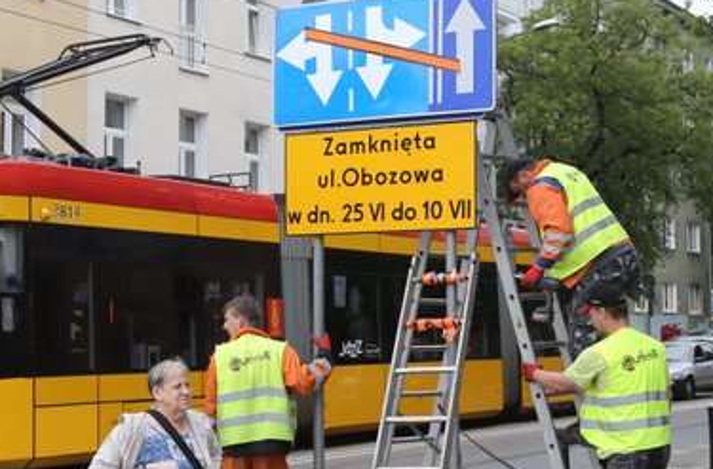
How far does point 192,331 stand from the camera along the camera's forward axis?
15989mm

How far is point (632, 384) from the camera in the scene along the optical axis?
6.77 meters

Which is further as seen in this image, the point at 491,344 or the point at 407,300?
the point at 491,344

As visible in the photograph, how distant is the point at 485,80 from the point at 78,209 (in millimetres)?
8094

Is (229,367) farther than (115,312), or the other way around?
(115,312)

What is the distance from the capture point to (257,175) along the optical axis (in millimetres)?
32915

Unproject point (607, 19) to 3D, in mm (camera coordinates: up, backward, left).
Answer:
(5674, -36859, -6624)

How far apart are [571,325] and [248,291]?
30.8 ft

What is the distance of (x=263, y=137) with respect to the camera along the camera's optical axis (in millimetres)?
33107

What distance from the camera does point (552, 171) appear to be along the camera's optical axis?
7202 mm

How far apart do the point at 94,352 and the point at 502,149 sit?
7755 millimetres

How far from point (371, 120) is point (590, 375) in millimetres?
1780

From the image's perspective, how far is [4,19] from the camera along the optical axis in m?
25.5

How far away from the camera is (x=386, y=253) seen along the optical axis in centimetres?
1940

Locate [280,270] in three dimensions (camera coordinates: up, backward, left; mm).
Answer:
(-459, -17659, 967)

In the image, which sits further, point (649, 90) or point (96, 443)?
point (649, 90)

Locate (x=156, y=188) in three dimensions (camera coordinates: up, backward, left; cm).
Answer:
(51, -1563, 225)

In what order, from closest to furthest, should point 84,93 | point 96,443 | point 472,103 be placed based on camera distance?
point 472,103
point 96,443
point 84,93

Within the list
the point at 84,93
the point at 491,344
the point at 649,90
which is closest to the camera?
the point at 491,344

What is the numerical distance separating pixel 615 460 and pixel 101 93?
2233 centimetres

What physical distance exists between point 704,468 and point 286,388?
31.3 feet

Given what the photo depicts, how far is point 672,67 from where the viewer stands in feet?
122

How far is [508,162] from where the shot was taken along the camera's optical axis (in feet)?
24.8
